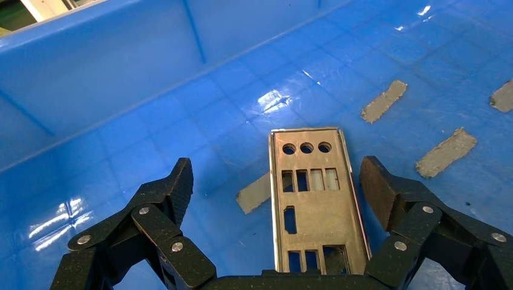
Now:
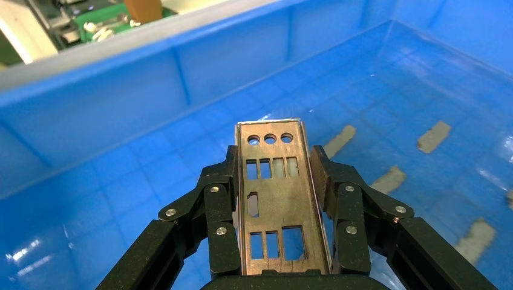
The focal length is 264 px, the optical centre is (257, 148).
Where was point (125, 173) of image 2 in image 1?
[133, 142]
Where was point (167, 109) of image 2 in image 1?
[178, 68]
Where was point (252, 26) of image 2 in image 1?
out of view
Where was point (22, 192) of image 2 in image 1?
[24, 164]
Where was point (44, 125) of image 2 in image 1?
[36, 86]
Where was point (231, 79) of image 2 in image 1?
[251, 31]
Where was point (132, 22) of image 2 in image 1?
out of view
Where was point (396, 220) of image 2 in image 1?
on the gripper
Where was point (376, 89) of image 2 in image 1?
[431, 36]
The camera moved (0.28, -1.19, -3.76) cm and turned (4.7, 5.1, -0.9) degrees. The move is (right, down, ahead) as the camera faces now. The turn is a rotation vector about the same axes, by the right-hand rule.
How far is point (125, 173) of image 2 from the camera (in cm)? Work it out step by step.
Match in image 1: (133, 142)
Lens distortion: small
Without the rotation = (133, 142) rotated by (-4.7, -5.1, 0.9) degrees = (103, 162)
Parallax in x = 103 − 125 = -22 px
Pixels from centre = 103 − 257 = -154 px
Depth = (focal length × move right − pixels from centre × move ahead) ÷ parallax = (264 × 0.28 − (-154) × (-3.76)) ÷ (-22) = (73.92 − 579.04) ÷ (-22) = -505.12 ÷ (-22) = 23.0 cm
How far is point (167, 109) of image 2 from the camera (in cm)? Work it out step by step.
Match in image 1: (178, 68)
Lens distortion: small
Without the rotation = (178, 68) rotated by (-4.7, -5.1, 0.9) degrees = (155, 88)
Parallax in y = 88 − 109 = -21 px
Pixels from centre = 88 − 148 = -60 px
Depth = (focal length × move down − pixels from centre × move ahead) ÷ parallax = (264 × (-1.19) − (-60) × (-3.76)) ÷ (-21) = (-314.16 − 225.6) ÷ (-21) = -539.76 ÷ (-21) = 25.7 cm
